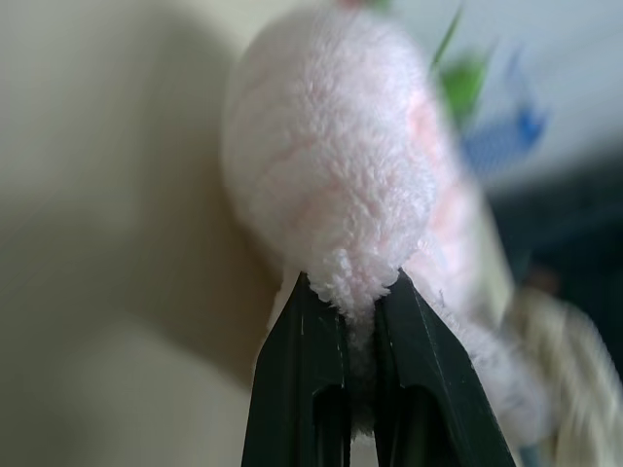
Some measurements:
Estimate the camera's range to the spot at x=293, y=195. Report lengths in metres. 0.080
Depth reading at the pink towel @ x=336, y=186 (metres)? 0.075
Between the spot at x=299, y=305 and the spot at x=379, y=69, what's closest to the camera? spot at x=299, y=305
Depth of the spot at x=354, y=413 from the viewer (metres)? 0.067
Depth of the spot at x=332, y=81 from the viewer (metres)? 0.085
